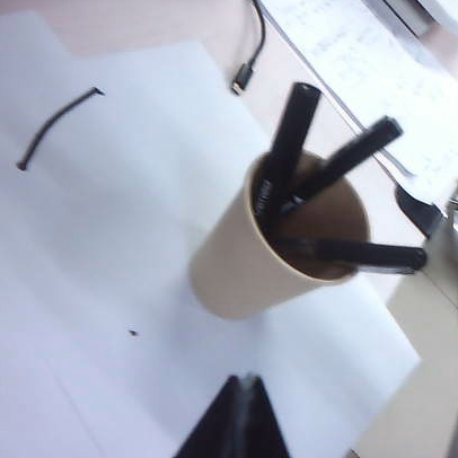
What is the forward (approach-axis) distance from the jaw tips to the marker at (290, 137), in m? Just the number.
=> 0.158
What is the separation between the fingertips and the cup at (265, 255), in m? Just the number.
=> 0.139
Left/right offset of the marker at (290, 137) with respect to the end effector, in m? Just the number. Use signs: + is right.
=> 0.005
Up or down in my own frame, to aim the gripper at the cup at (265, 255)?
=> down
